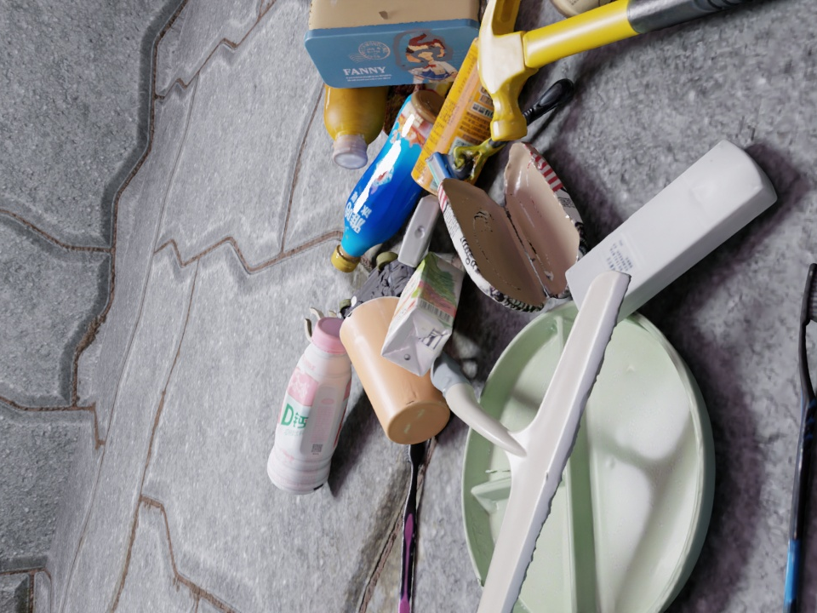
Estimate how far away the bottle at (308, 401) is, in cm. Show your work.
Edges: (338, 317), (291, 493)
Real size: about 18.8 cm
Apparent size = sqrt((338 - 291)^2 + (493 - 317)^2) = 182 px
Focal length: about 780 px
Distance = focal length * real size / apparent size = 780 * 18.8 / 182 = 80.6 cm
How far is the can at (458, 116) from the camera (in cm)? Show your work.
Edges: (479, 40), (413, 179)
Real size: about 13.9 cm
Apparent size = sqrt((479 - 413)^2 + (179 - 40)^2) = 154 px
Distance = focal length * real size / apparent size = 780 * 13.9 / 154 = 70.4 cm
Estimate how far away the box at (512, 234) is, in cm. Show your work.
Edges: (505, 167), (570, 298)
Real size: about 11.1 cm
Apparent size = sqrt((570 - 505)^2 + (298 - 167)^2) = 146 px
Distance = focal length * real size / apparent size = 780 * 11.1 / 146 = 59.3 cm
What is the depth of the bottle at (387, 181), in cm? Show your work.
Edges: (442, 96), (340, 270)
Real size: about 21.1 cm
Apparent size = sqrt((442 - 340)^2 + (270 - 96)^2) = 202 px
Distance = focal length * real size / apparent size = 780 * 21.1 / 202 = 81.5 cm
